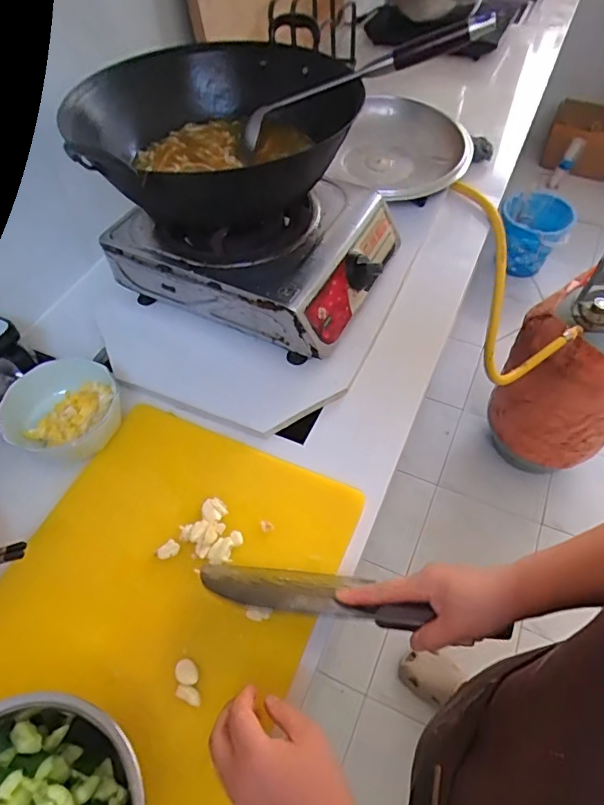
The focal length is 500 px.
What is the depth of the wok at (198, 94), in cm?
65.8
